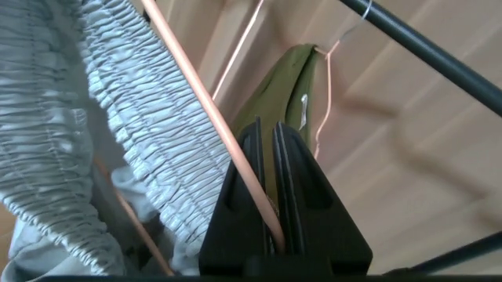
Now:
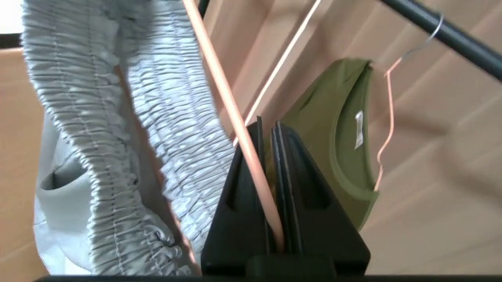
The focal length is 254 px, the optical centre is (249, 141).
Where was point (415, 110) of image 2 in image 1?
[366, 94]
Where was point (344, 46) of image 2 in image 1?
[299, 32]
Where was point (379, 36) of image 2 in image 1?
[329, 21]
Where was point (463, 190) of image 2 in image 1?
[413, 171]
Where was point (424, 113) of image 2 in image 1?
[375, 97]
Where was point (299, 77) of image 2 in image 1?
[257, 64]
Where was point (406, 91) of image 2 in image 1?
[357, 75]
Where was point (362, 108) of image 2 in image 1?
[307, 91]
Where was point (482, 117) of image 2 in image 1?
[425, 100]
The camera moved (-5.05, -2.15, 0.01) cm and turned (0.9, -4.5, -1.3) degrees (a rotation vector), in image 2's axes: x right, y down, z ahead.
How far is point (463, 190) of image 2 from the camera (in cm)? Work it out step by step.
In image 1: (413, 171)
Lens distortion: too large to triangulate
Depth ≈ 56.6 cm
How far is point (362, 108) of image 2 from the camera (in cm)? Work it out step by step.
In image 1: (307, 91)
Lens distortion: small
Without the rotation = (307, 91) rotated by (-0.9, 4.5, 1.3) degrees = (329, 96)
Shift in x = 329 - 362 = -33 px
Pixels from centre = 329 - 249 = 80 px
Depth = (focal length * move right - pixels from centre * move ahead) / shift = (254 * (-5.05) - 80 * 0.01) / (-33) = (-1282.7 - 0.8) / (-33) = -1283.5 / (-33) = 38.9 cm
